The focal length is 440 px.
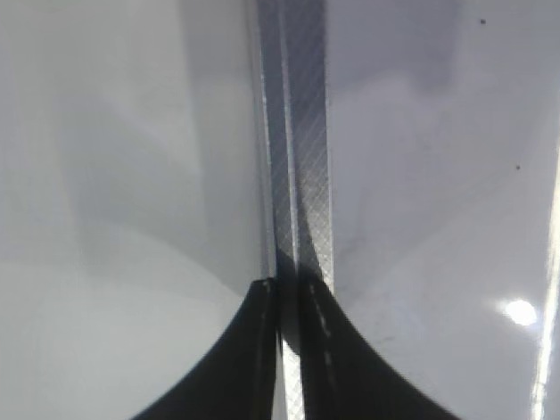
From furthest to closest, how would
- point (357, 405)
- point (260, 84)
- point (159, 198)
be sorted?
1. point (159, 198)
2. point (260, 84)
3. point (357, 405)

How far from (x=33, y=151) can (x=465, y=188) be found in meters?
0.110

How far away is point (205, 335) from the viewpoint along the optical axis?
0.135m

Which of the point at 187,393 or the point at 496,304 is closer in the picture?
the point at 187,393

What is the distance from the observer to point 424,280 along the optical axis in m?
0.124

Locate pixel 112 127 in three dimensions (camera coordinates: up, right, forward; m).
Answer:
(0.021, -0.042, 0.110)

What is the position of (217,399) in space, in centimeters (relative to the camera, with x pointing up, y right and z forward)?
(-2.9, -0.9, 6.7)

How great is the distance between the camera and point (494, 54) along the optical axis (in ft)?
0.344

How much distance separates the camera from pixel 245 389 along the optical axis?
0.071 m

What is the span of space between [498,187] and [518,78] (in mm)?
28

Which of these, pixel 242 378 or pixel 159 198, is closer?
pixel 242 378

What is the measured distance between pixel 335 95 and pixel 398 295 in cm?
6.0

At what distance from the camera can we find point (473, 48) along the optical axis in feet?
0.339

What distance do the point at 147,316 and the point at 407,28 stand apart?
0.339 ft

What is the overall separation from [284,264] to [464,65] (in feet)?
0.213

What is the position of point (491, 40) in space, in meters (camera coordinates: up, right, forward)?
(0.040, 0.050, 0.104)

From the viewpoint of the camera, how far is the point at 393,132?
107 mm

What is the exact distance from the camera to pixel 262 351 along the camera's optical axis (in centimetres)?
8.4

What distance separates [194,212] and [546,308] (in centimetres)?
10.9

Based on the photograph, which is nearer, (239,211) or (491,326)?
(239,211)

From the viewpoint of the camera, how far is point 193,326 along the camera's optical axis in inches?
5.24

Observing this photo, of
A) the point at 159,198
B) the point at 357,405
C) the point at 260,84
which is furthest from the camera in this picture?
the point at 159,198

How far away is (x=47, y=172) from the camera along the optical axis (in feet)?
0.365
